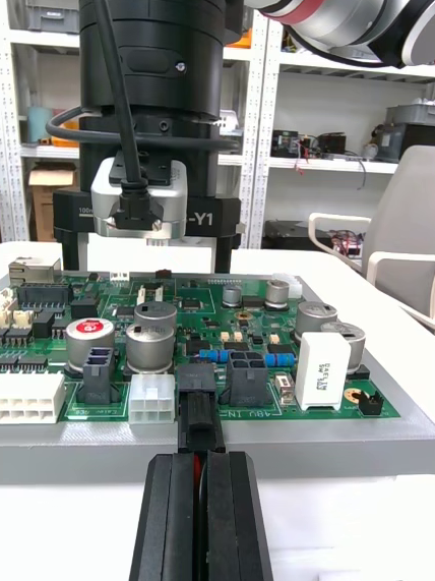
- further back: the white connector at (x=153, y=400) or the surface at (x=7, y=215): The surface at (x=7, y=215).
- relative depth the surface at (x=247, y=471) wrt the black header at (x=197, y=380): -4.2 cm.
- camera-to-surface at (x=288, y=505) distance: 14.8 cm.
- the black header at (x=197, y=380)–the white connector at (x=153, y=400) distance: 1.7 cm.
